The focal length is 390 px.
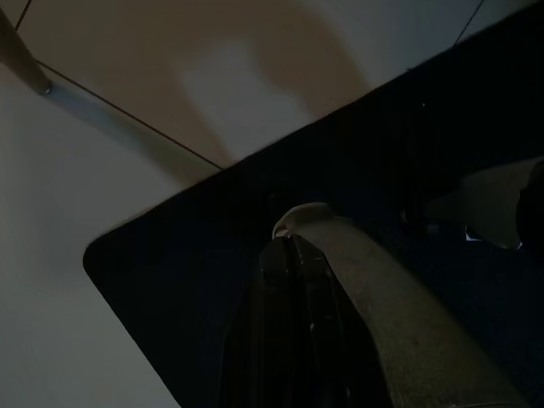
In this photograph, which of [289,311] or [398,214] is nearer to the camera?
[289,311]

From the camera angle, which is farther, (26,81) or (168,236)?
(168,236)

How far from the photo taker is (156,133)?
0.614 metres

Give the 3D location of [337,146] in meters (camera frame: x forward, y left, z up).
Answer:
(0.650, -0.107, 0.094)

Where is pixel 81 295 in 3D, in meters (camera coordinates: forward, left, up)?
(0.632, 0.312, -0.150)

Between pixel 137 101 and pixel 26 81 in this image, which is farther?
pixel 137 101

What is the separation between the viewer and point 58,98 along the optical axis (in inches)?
23.03

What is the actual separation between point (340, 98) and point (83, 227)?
0.464 meters

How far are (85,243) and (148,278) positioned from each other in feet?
0.379

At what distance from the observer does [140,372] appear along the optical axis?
65.8 cm

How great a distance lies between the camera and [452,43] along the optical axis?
0.658 m

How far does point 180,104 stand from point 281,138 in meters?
0.169

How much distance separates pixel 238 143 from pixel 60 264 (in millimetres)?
347

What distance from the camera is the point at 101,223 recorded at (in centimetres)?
62.3

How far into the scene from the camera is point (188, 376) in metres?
0.668

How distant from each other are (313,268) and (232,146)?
0.561 metres

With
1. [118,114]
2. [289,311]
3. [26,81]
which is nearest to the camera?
[289,311]

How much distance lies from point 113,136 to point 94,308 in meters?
0.283

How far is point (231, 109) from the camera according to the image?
625 mm

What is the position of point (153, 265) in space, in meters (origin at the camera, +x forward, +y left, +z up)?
(0.639, 0.194, -0.100)

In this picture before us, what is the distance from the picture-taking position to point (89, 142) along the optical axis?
604mm

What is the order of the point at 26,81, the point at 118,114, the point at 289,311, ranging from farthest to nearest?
the point at 118,114, the point at 26,81, the point at 289,311

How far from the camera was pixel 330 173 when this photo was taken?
0.654 m
